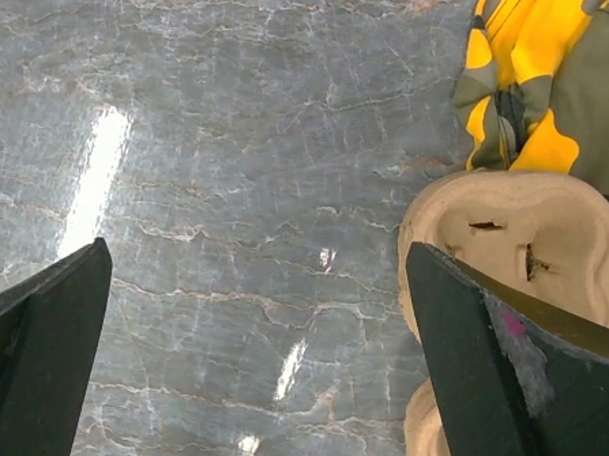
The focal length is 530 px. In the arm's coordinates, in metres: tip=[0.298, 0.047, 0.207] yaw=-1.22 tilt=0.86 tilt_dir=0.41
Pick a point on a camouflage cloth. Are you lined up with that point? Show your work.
Camouflage cloth: at (594, 33)
Where the gripper would land if it went straight down: (280, 215)
Gap right in the image ≈ 0.182 m
Gap up in the image ≈ 0.106 m
Image right, in the arm's axes = (cos(yaw), sin(yaw)) = (cos(-1.22), sin(-1.22)) = (0.344, -0.939)
Image up, in the arm's axes = (-sin(yaw), cos(yaw)) = (0.939, 0.344)
Move = gap right * image right + gap up * image up = 0.182 * (0.344, -0.939) + 0.106 * (0.939, 0.344) = (0.162, -0.134) m
Target = tip + move = (0.298, 0.047) + (0.162, -0.134) = (0.460, -0.087) m
Length of the move = sqrt(0.162^2 + (-0.134)^2) = 0.210 m
Lined up (within 0.02 m)? 0.210 >= 0.02, so no
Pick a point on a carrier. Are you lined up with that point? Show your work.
Carrier: at (512, 244)
Where the gripper would land if it went straight down: (280, 215)
Gap right in the image ≈ 0.134 m
Gap up in the image ≈ -0.015 m
Image right, in the arm's axes = (cos(yaw), sin(yaw)) = (cos(-1.22), sin(-1.22)) = (0.344, -0.939)
Image up, in the arm's axes = (-sin(yaw), cos(yaw)) = (0.939, 0.344)
Move = gap right * image right + gap up * image up = 0.134 * (0.344, -0.939) + (-0.015) * (0.939, 0.344) = (0.032, -0.131) m
Target = tip + move = (0.298, 0.047) + (0.032, -0.131) = (0.330, -0.084) m
Length of the move = sqrt(0.032^2 + (-0.131)^2) = 0.135 m
Lined up (within 0.02 m)? 0.135 >= 0.02, so no
